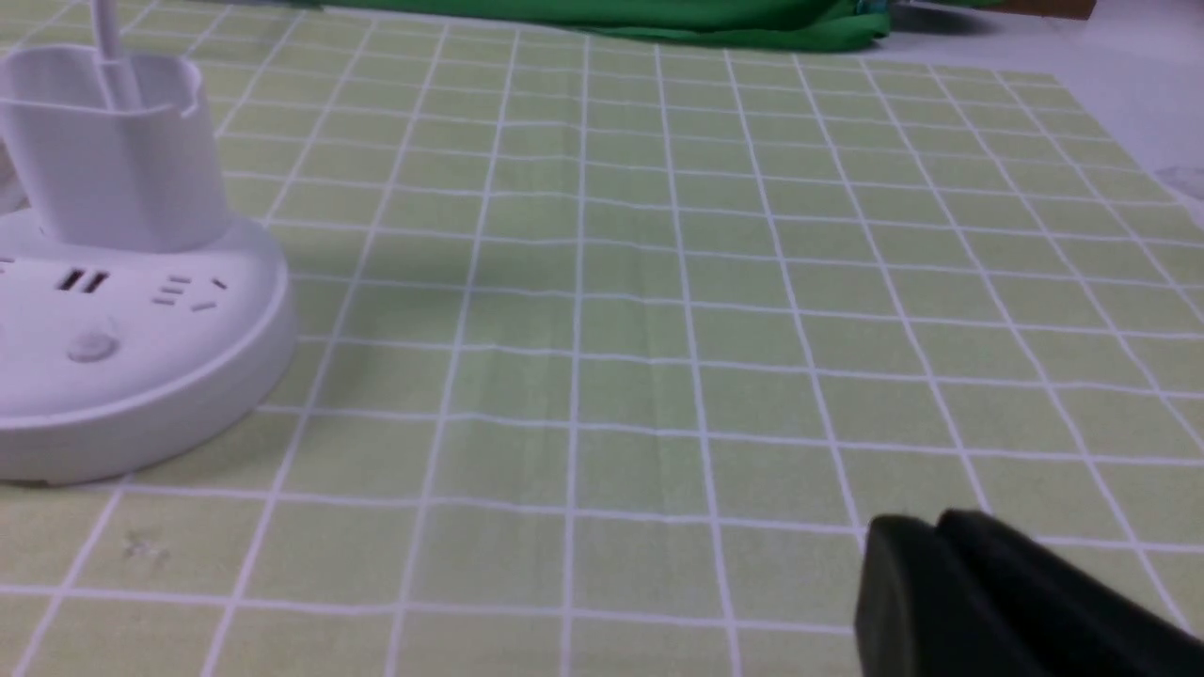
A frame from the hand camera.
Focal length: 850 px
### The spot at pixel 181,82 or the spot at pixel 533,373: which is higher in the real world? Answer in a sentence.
The spot at pixel 181,82 is higher.

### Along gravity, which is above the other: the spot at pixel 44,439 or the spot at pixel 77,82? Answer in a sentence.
The spot at pixel 77,82 is higher.

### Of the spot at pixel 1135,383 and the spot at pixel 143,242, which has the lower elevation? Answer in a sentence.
The spot at pixel 1135,383 is lower.

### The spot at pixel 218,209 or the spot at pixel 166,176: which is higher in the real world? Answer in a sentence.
The spot at pixel 166,176 is higher.

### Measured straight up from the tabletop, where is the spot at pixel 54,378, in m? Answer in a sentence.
It's 0.032 meters up.

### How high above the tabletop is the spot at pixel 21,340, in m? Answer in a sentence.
It's 0.033 meters up.

